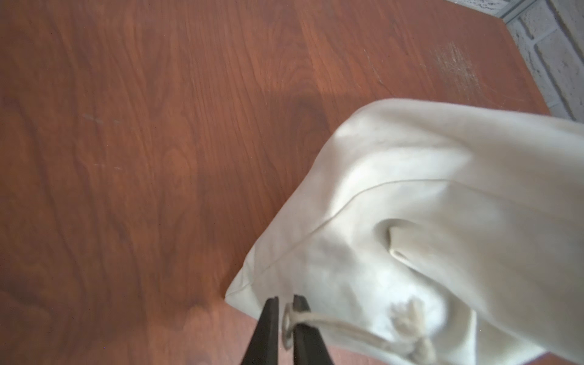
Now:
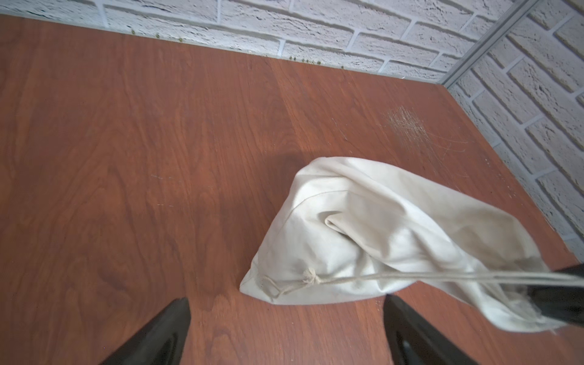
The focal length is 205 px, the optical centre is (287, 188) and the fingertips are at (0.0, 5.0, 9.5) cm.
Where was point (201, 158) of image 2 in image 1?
[169, 93]
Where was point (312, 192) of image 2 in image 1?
[369, 182]
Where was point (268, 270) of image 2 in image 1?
[269, 292]
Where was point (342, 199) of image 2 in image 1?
[430, 199]
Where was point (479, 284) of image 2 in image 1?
out of view
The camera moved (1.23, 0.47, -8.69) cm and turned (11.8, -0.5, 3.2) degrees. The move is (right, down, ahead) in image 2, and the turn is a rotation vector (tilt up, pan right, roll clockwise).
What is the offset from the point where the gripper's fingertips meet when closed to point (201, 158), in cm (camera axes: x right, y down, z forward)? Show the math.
In image 1: (169, 93)
Lens distortion: small
Corrected for the turn = (169, 93) rotated by (-11.8, 0.5, -3.2) degrees = (175, 147)
Disparity in x = 175 - 201 = -26 px
Pixels from centre = 175 - 287 = -112 px
Depth = (focal length · move right - pixels from centre · move ahead) / disparity = (205 · 1.23 - (-112) · (-8.69)) / (-26) = (252.15 - 973.28) / (-26) = -721.13 / (-26) = 27.7 cm
Right of the camera ≈ -11.6 cm
Down from the camera ≈ -3.8 cm
From the fingertips = (right, down, depth) - fingertips = (-11.6, -3.8, 27.7) - (0.0, 5.0, 9.5) = (-11.6, -8.8, 18.2) cm
Would closing now pinch that exact spot? no
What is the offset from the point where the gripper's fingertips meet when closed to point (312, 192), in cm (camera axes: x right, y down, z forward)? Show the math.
In image 1: (369, 182)
Lens distortion: small
Corrected for the turn = (369, 182) rotated by (-11.8, 0.5, -3.2) degrees = (373, 220)
Disparity in x = 373 - 312 = 61 px
Pixels from centre = 373 - 287 = 86 px
Depth = (focal length · move right - pixels from centre · move ahead) / disparity = (205 · 1.23 - 86 · (-8.69)) / 61 = (252.15 - (-747.34)) / 61 = 999.49 / 61 = 16.4 cm
Right of the camera = (x - centre x) · depth / focal length = (312 - 287) · 16.4 / 205 = 2.0 cm
Down from the camera = (y - centre y) · depth / focal length = (192 - 188) · 16.4 / 205 = 0.3 cm
From the fingertips = (right, down, depth) - fingertips = (2.0, 0.3, 16.4) - (0.0, 5.0, 9.5) = (2.0, -4.7, 6.9) cm
Would closing now pinch that exact spot? no
